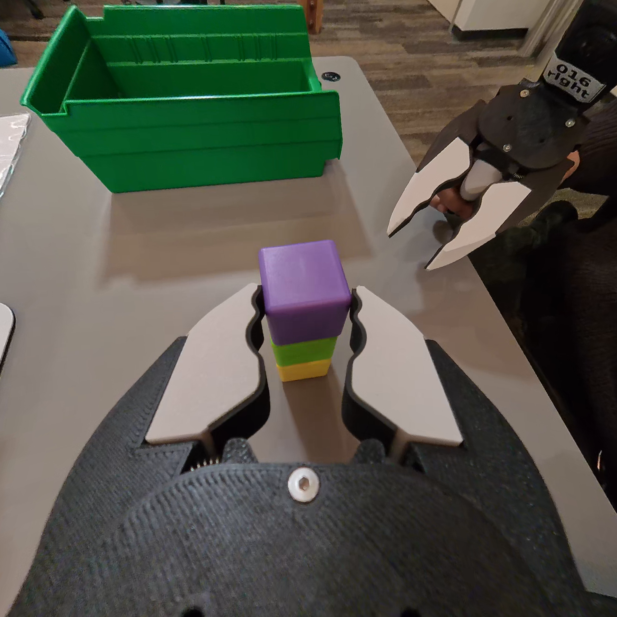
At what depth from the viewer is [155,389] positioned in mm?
73

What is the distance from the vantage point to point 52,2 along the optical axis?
2185 mm

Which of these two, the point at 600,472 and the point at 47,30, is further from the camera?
the point at 47,30

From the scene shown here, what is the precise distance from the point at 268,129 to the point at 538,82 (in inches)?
9.18

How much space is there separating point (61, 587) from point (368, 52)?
2929 mm

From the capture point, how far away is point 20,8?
2.103 m

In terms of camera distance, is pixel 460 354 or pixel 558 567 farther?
pixel 460 354

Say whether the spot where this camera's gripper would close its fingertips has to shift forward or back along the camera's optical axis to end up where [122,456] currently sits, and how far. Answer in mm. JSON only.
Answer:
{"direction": "back", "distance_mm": 86}

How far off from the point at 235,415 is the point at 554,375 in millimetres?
344

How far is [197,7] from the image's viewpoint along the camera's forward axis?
0.324m

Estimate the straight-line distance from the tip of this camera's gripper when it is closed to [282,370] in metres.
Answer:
0.083

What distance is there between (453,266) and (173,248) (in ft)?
1.032

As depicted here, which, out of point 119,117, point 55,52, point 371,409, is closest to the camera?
point 371,409

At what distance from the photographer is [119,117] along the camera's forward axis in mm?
241

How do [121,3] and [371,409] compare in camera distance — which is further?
[121,3]

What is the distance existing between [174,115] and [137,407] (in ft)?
0.943

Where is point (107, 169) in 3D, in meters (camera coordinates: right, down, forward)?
(-0.222, -0.154, 0.286)

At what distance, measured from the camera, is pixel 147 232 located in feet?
0.965

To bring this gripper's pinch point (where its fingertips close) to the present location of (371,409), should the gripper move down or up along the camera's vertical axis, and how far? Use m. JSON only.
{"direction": "down", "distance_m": 0.036}

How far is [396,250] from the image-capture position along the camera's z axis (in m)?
0.299

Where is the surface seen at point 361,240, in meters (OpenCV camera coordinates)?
(0.062, -0.080, 0.303)

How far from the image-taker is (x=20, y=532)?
177mm

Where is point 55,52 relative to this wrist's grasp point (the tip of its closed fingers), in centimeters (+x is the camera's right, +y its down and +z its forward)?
(-25.8, -25.3, 12.2)

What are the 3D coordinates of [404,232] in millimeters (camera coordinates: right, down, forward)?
(116, -92, 312)

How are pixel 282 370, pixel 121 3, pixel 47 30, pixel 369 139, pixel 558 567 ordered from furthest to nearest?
pixel 121 3
pixel 47 30
pixel 369 139
pixel 282 370
pixel 558 567

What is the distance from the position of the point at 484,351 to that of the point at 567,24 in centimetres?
329.7

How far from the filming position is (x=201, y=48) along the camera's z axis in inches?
13.90
